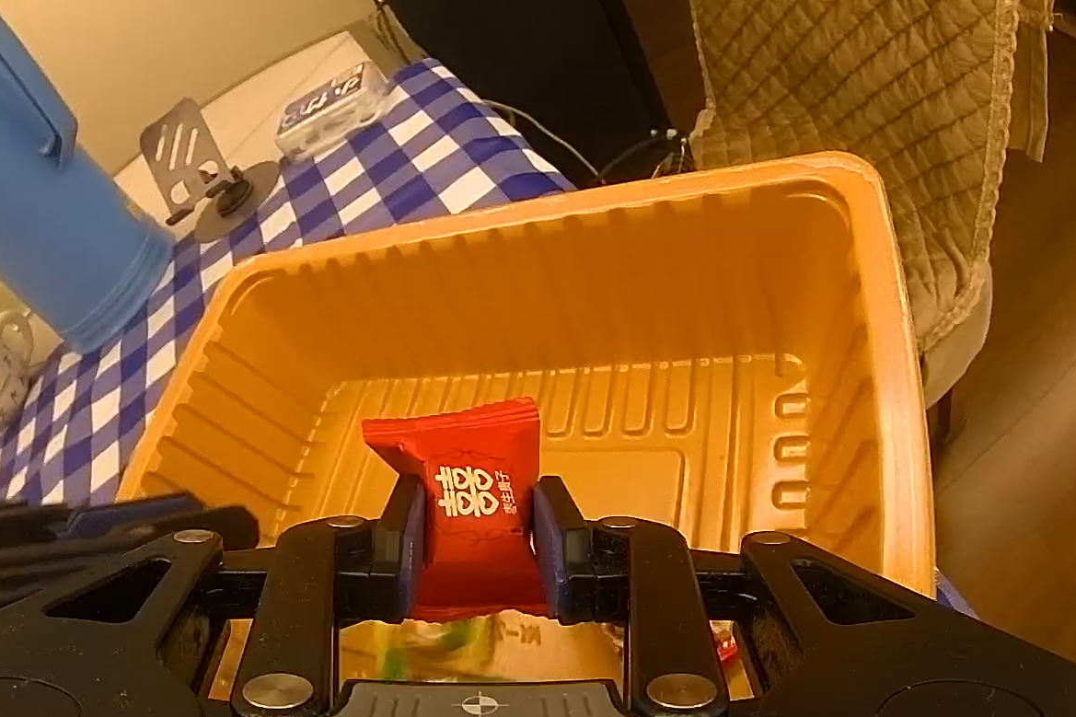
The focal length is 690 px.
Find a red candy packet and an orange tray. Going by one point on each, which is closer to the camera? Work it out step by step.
Red candy packet: pixel (472, 456), depth ≈ 14.3 cm
Orange tray: pixel (708, 336), depth ≈ 23.6 cm
Depths: 14.3 < 23.6
Closer to the camera: red candy packet
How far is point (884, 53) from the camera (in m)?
0.503
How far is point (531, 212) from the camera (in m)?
0.234
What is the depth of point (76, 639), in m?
0.059
